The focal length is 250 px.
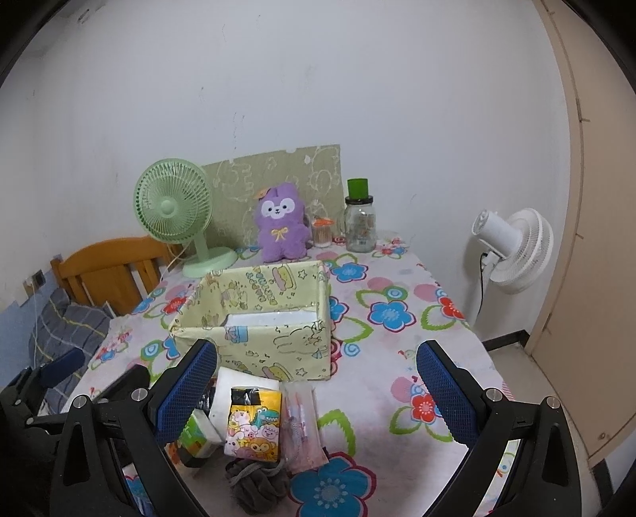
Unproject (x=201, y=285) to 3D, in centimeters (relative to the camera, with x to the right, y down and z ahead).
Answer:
(-18.0, 2.0, 35.5)

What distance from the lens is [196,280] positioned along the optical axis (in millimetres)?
593

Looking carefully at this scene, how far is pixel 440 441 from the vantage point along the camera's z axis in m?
0.19

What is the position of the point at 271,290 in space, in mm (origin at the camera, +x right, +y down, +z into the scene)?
(-73, 30, 395)

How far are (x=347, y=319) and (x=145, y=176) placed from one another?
0.55 meters

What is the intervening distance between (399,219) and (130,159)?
0.95 m

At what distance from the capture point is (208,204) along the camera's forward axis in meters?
0.52

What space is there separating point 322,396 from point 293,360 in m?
0.06

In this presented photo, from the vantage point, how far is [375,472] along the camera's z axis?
6.89 inches

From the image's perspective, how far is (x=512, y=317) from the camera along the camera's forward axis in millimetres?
960

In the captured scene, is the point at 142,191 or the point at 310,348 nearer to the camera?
the point at 310,348

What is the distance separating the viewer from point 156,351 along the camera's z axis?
358mm

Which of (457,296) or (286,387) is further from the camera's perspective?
(457,296)

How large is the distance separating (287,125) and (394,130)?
0.31 m

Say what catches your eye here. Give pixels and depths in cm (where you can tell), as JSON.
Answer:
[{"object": "table", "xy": [398, 358], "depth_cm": 30.8}, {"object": "clear plastic packet", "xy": [304, 426]}, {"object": "purple plush toy", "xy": [281, 227], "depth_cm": 61.5}, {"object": "green desk fan", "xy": [175, 223], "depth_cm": 50.1}, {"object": "cartoon tissue pack", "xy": [254, 422], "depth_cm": 19.5}, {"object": "green lid", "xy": [357, 189], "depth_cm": 56.2}]

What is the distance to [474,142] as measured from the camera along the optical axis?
60.2cm

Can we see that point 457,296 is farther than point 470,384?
Yes

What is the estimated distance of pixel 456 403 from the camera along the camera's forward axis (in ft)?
0.22
